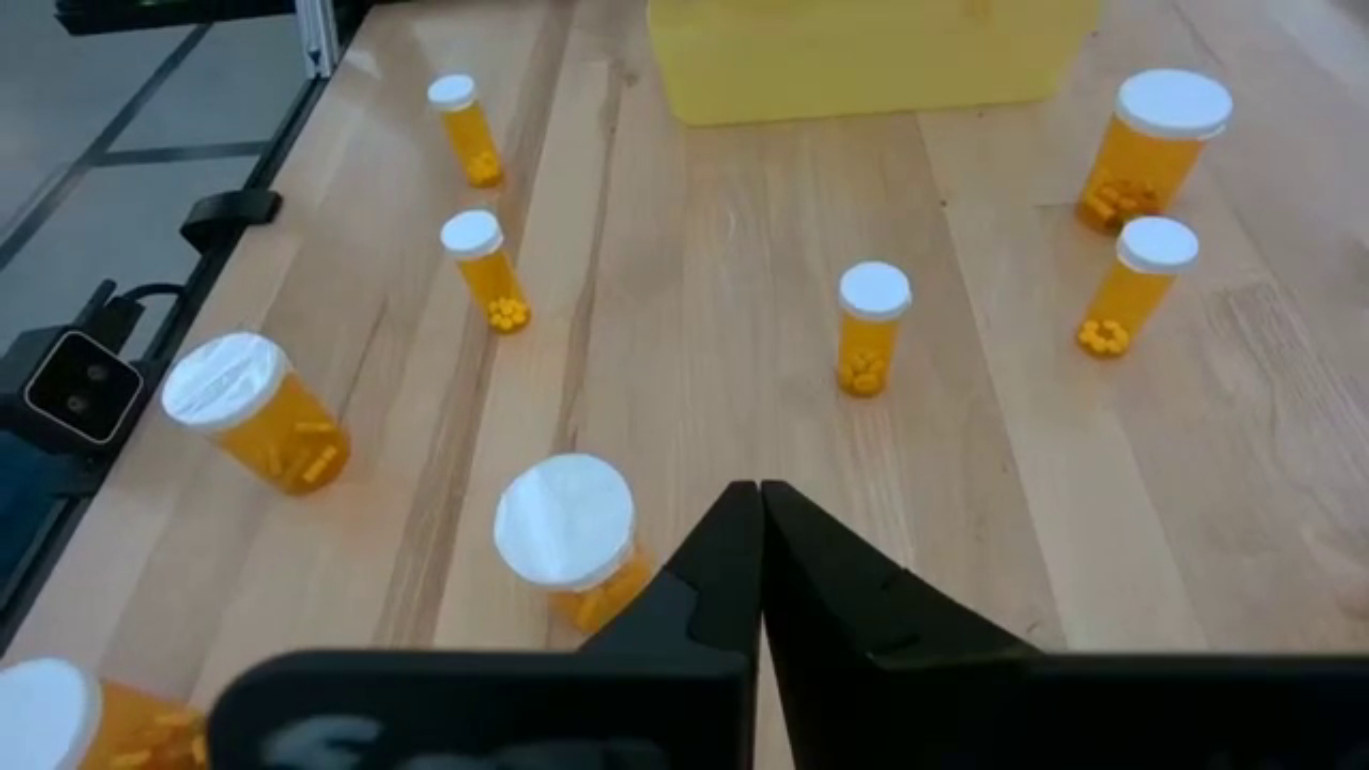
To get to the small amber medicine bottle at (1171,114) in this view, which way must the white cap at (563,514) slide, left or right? right
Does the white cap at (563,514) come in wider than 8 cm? no
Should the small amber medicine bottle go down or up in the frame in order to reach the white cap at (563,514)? down
